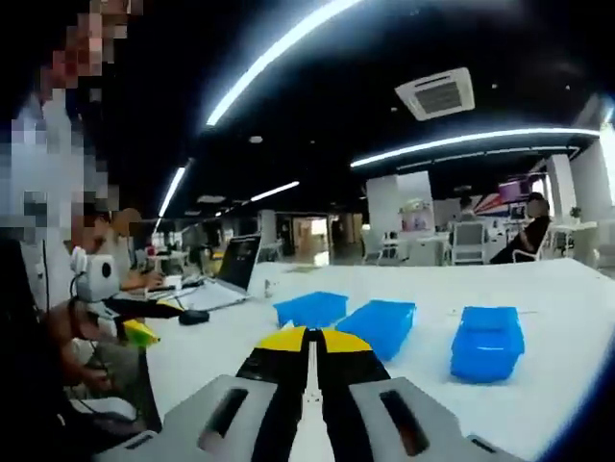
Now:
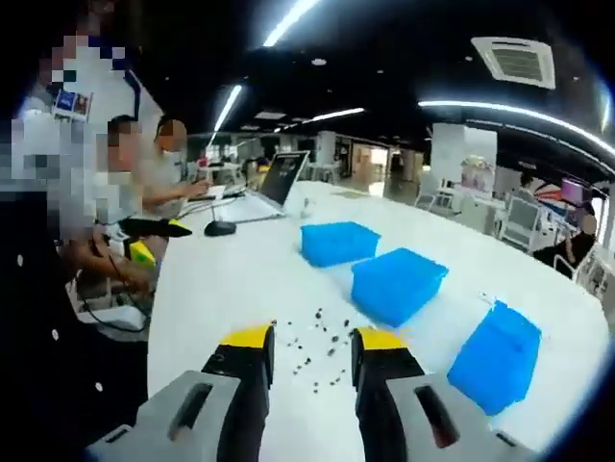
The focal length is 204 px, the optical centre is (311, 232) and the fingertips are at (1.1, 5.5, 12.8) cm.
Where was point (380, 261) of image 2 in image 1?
[354, 317]
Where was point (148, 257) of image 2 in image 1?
[148, 333]
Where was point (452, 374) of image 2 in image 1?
[454, 372]
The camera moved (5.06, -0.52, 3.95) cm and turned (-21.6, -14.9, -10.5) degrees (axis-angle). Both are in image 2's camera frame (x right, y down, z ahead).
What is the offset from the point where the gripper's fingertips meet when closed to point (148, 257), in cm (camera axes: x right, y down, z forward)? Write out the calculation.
Match in image 1: (148, 333)
Lens distortion: too large to triangulate
Estimated depth ≈ 19.2 cm
Right of the camera ≈ -20.4 cm
Down from the camera ≈ 3.1 cm
From the fingertips = (right, down, depth) - fingertips = (-20.4, 3.1, 19.2) - (1.1, 5.5, 12.8) = (-21.5, -2.4, 6.4) cm
Between the fingers? no
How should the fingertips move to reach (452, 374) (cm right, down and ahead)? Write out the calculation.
Match in image 1: (454, 372)
Lens distortion: too large to triangulate
Estimated depth ≈ 15.8 cm
Right of the camera ≈ 17.3 cm
Down from the camera ≈ 17.5 cm
From the fingertips = (right, down, depth) - fingertips = (17.3, 17.5, 15.8) - (1.1, 5.5, 12.8) = (16.2, 12.0, 3.0) cm
Between the fingers? no
